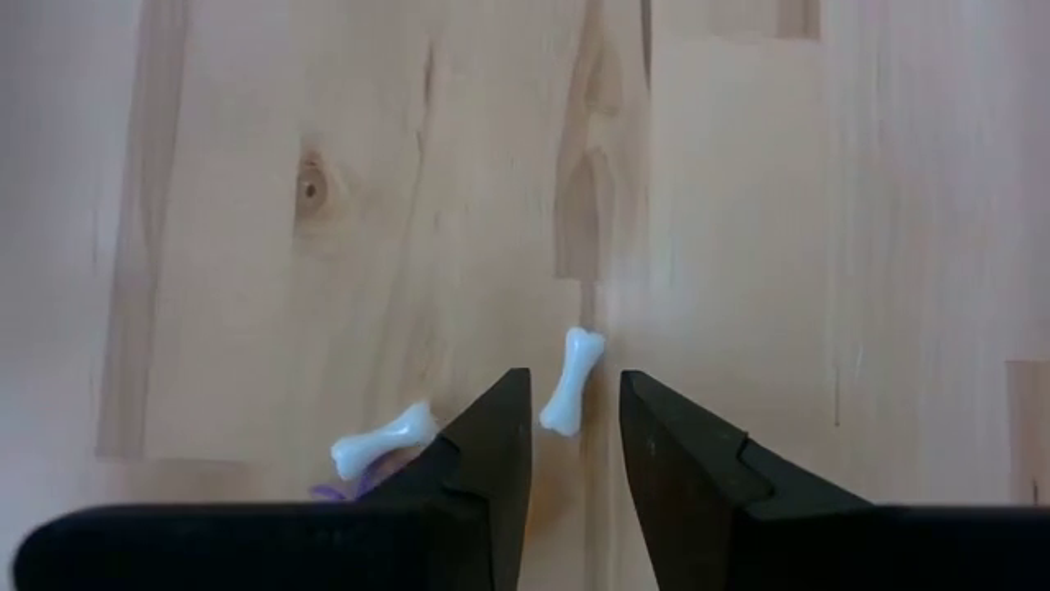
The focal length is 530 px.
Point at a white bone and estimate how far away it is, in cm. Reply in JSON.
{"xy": [584, 343], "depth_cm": 12.6}
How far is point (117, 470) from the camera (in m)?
0.126
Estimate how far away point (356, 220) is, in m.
0.131
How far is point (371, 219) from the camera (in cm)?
13.1
